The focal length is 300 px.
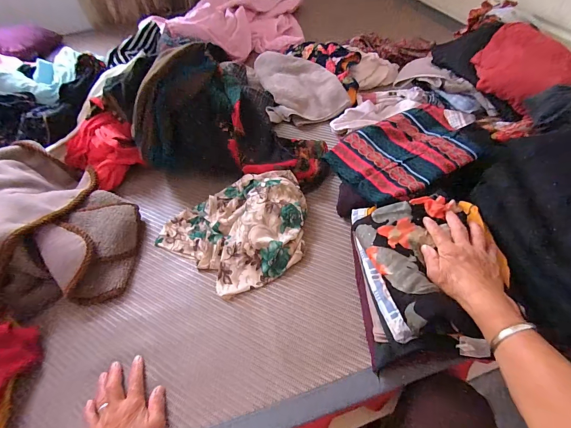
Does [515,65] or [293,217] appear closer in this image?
[293,217]

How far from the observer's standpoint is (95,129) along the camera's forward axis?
0.750 meters

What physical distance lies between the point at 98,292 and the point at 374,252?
0.512 metres

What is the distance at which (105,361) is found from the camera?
20.32 inches

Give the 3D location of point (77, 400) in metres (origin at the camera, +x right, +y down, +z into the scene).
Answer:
(-0.329, 0.295, 0.483)

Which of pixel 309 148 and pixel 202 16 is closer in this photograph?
pixel 309 148

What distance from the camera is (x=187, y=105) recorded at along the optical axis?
29.22 inches

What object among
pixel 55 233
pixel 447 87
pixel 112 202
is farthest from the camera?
pixel 447 87

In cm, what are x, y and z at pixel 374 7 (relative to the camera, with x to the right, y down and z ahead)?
(42.0, -97.2, 143.7)

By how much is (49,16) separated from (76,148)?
0.976 m

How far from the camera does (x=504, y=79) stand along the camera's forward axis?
72.4 centimetres

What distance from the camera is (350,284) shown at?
0.565 m

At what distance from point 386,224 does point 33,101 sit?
1013 millimetres

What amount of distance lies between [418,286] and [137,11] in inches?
66.06

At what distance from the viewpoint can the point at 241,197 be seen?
68.4 cm

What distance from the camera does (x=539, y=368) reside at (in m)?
0.326

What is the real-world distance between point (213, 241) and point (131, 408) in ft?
0.985

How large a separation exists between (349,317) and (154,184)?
1.861 ft

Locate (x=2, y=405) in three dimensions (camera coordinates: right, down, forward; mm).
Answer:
(-416, 282, 447)

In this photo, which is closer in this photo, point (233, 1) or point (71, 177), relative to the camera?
point (71, 177)

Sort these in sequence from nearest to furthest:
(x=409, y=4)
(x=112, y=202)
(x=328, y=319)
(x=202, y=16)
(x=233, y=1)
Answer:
(x=328, y=319) < (x=112, y=202) < (x=202, y=16) < (x=233, y=1) < (x=409, y=4)

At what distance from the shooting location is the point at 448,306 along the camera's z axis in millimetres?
438

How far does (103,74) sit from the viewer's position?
83.5cm
